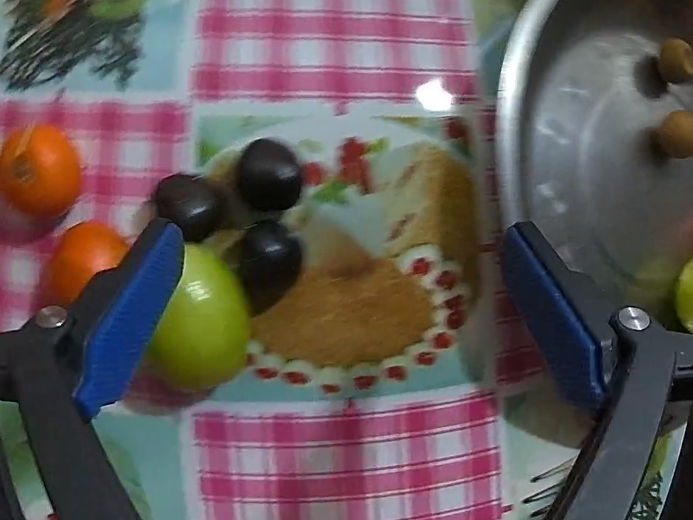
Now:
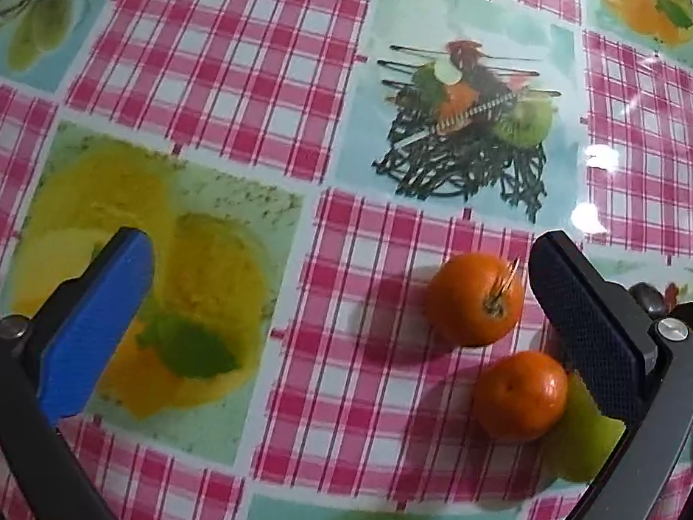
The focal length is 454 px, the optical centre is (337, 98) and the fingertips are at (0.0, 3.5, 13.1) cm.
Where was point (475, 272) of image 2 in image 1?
[10, 141]
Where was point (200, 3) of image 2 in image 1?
out of view
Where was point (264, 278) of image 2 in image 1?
out of view
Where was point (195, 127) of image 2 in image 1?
out of view
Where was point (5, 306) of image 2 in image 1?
out of view
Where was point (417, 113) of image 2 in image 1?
[29, 16]
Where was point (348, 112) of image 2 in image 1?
out of view
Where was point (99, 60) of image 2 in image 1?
out of view
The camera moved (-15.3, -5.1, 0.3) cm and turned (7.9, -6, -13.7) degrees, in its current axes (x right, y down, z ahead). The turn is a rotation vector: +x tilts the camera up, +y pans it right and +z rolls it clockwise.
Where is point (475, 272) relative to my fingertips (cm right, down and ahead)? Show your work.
In image 1: (10, 141)
Lens distortion: too large to triangulate
Depth: about 14.0 cm
Right of the camera: about 4.6 cm
Down from the camera: about 5.8 cm
Offset = (right, down, depth) - fingertips = (4.6, 5.8, 14.0) - (0.0, 3.5, 13.1) = (4.6, 2.3, 0.9) cm
Is that point where the fingertips would close? no
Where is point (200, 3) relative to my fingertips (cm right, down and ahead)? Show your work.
In image 1: out of view, so can't triangulate
Depth: about 20.4 cm
Right of the camera: about -6.5 cm
Down from the camera: about -4.5 cm
Offset = (right, down, depth) - fingertips = (-6.5, -4.5, 20.4) - (0.0, 3.5, 13.1) = (-6.5, -8.0, 7.3) cm
Is that point where the fingertips would close? no
